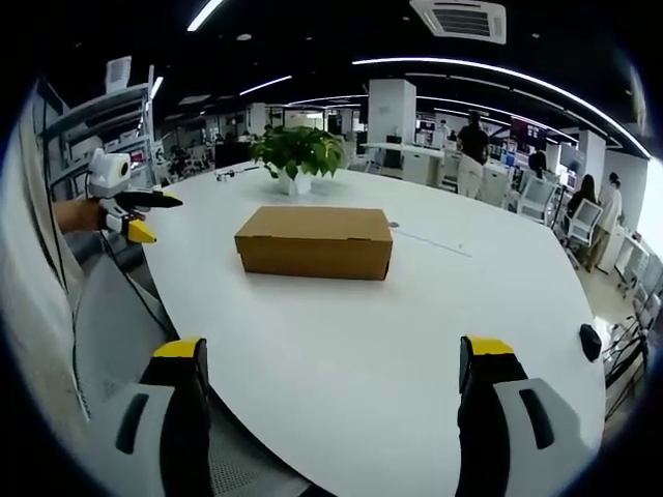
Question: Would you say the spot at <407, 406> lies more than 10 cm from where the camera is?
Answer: yes

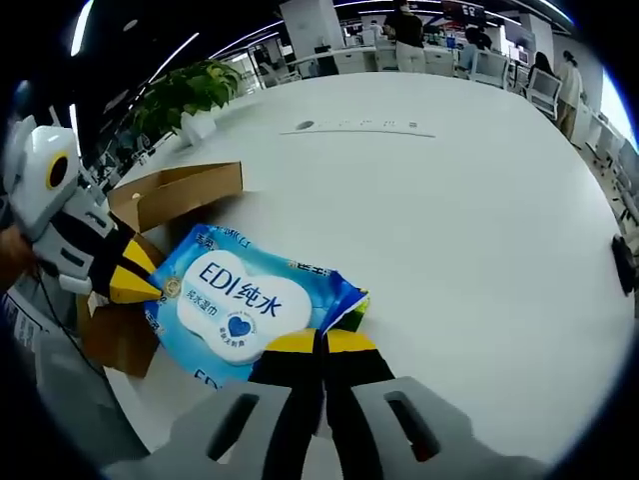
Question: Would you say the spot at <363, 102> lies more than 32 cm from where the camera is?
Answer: yes

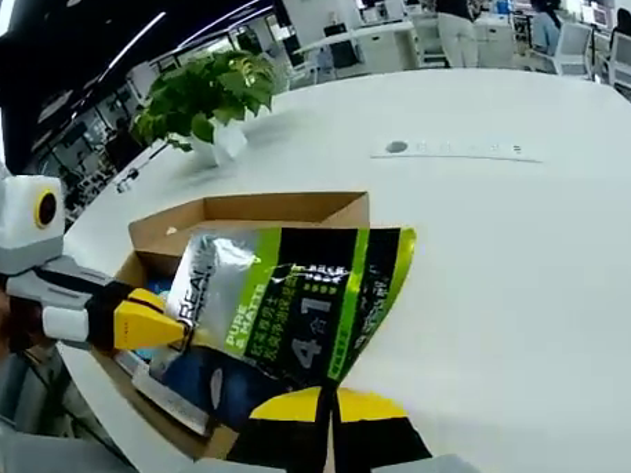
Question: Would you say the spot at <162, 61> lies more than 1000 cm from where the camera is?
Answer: no

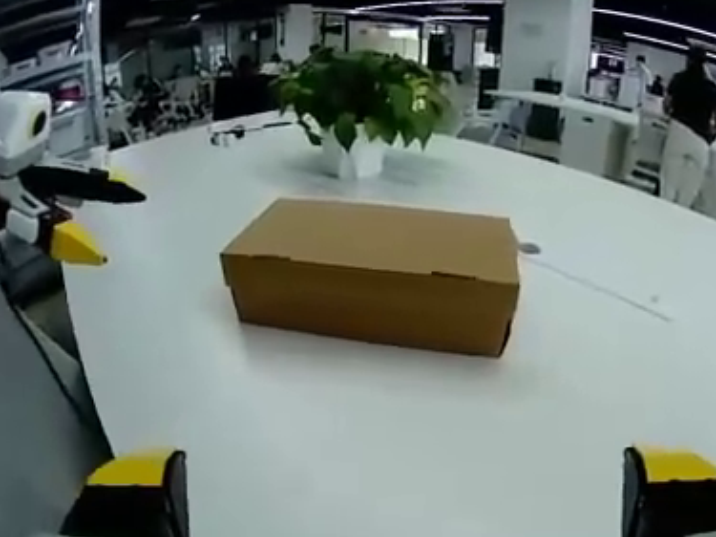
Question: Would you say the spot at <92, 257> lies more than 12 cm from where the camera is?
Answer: yes

